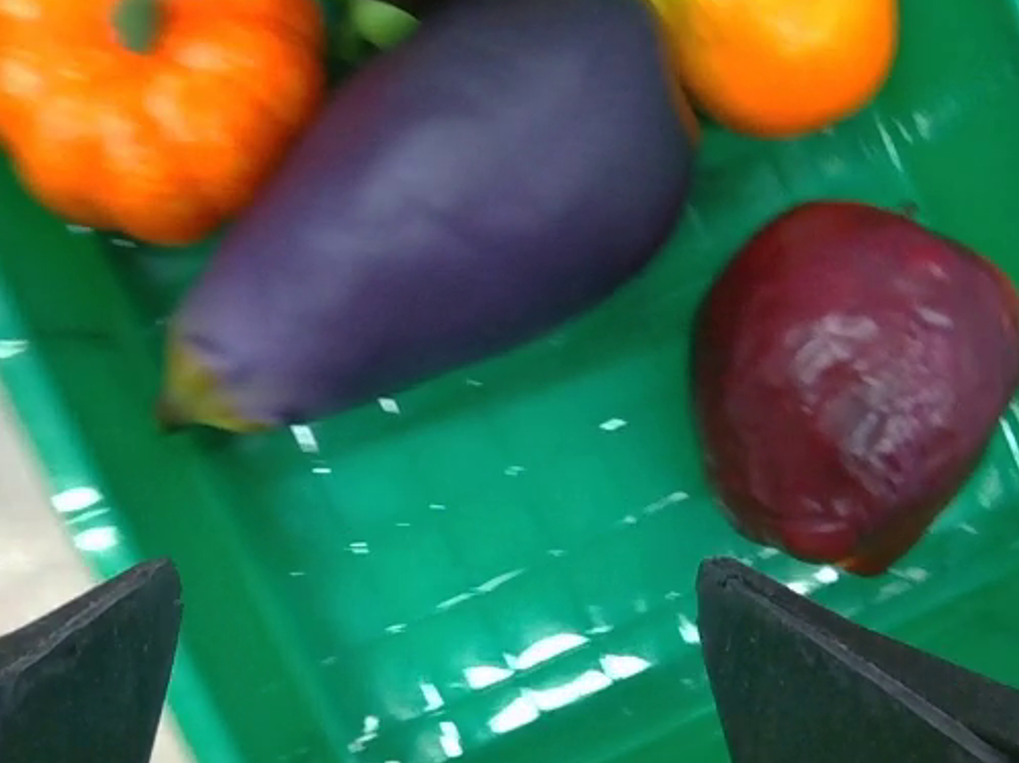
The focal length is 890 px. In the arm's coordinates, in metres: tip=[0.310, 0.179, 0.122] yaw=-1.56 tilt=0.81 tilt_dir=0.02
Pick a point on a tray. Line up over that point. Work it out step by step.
Tray: pixel (436, 549)
Spot straight below the gripper: (446, 538)
Gap right in the picture ≈ -0.002 m
Gap up in the picture ≈ -0.003 m
Picture right, in the arm's axes = (cos(yaw), sin(yaw)) = (cos(-1.56), sin(-1.56)) = (0.011, -1.000)
Picture up, in the arm's axes = (-sin(yaw), cos(yaw)) = (1.000, 0.011)
Move = gap right * picture right + gap up * picture up = -0.002 * (0.011, -1.000) + (-0.003) * (1.000, 0.011) = (-0.003, 0.002) m
Goal = tip + move = (0.310, 0.179) + (-0.003, 0.002) = (0.307, 0.181) m
Length of the move = sqrt((-0.003)^2 + 0.002^2) = 0.004 m
Lined up already (within 0.02 m)? 0.004 < 0.02, so yes
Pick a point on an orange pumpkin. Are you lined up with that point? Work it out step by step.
Orange pumpkin: pixel (142, 78)
Spot straight below the gripper: (446, 538)
Gap right in the picture ≈ -0.065 m
Gap up in the picture ≈ 0.106 m
Picture right, in the arm's axes = (cos(yaw), sin(yaw)) = (cos(-1.56), sin(-1.56)) = (0.011, -1.000)
Picture up, in the arm's axes = (-sin(yaw), cos(yaw)) = (1.000, 0.011)
Move = gap right * picture right + gap up * picture up = -0.065 * (0.011, -1.000) + 0.106 * (1.000, 0.011) = (0.105, 0.066) m
Goal = tip + move = (0.310, 0.179) + (0.105, 0.066) = (0.415, 0.245) m
Length of the move = sqrt(0.105^2 + 0.066^2) = 0.124 m
Lined up (within 0.02 m)? 0.124 >= 0.02, so no
